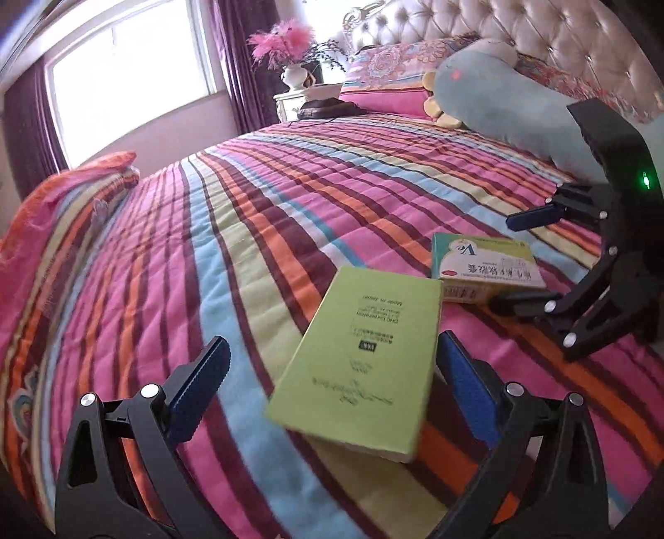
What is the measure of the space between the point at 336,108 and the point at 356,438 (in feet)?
3.421

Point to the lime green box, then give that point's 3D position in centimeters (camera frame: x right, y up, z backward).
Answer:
(361, 365), at (1.2, -3.8, -9.7)

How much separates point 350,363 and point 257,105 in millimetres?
2401

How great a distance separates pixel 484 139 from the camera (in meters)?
0.462

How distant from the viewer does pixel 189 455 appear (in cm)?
10.2

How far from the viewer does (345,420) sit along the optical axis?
7.9 centimetres

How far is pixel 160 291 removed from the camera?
215 mm

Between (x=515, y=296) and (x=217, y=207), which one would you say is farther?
(x=217, y=207)

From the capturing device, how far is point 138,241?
323 millimetres

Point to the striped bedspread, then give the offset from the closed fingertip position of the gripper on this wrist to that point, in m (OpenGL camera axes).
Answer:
(291,199), offset (-0.052, 0.127, -0.188)

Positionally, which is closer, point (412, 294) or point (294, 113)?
point (412, 294)

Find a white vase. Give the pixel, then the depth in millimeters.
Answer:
(296,76), 1348 millimeters

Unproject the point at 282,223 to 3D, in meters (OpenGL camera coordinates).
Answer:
(-0.053, 0.051, -0.271)

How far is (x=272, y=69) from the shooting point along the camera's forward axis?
1.304 meters

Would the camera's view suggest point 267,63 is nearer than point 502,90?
No

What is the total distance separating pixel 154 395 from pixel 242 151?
734 mm

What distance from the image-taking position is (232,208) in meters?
0.332

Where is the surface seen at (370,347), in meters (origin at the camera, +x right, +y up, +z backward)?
(0.016, -0.032, -0.103)

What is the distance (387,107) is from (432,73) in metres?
0.240

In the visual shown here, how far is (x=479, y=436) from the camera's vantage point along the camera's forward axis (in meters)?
0.061
